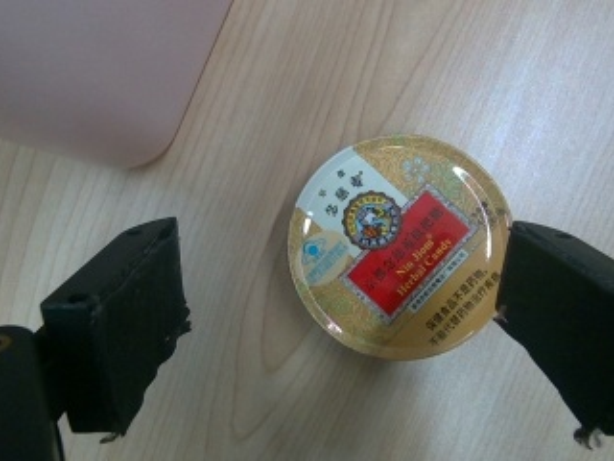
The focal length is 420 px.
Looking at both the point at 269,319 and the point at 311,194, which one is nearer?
the point at 311,194

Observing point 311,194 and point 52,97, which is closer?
point 52,97

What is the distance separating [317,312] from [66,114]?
0.09m

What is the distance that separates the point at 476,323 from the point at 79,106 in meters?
0.12

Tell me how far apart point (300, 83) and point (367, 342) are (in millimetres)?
95

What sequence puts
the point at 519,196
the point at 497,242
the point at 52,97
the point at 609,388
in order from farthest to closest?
the point at 519,196 → the point at 497,242 → the point at 52,97 → the point at 609,388

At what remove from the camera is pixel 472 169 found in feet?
0.42

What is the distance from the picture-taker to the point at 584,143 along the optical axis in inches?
5.79

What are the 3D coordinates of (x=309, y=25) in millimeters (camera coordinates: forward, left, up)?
(155, -1, 76)

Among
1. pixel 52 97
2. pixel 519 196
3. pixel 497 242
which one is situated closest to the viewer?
pixel 52 97

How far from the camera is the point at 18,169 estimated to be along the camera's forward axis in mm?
162

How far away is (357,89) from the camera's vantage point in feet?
0.50

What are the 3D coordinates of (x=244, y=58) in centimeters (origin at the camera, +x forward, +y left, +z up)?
(15.7, 2.4, 6.5)

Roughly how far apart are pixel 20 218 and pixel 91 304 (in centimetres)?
12.7

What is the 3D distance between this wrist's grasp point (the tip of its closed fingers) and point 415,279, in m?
0.03

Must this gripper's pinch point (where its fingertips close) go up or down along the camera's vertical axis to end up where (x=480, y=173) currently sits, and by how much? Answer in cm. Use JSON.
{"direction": "up", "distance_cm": 2.5}

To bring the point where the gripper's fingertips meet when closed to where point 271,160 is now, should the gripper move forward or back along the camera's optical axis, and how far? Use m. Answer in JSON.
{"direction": "forward", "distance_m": 0.041}

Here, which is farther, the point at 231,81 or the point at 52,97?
the point at 231,81

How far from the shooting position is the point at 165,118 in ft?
0.45

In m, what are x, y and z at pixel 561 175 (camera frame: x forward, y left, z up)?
(0.147, -0.090, 0.019)

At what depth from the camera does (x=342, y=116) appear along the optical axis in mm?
153

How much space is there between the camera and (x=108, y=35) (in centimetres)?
9.5

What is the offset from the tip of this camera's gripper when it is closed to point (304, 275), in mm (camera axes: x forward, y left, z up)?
(16, 9, -6)

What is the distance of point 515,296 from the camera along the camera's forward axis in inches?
3.71

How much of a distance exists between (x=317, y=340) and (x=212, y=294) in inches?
1.68

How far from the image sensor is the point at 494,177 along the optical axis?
0.489 ft

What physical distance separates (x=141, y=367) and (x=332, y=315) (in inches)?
2.54
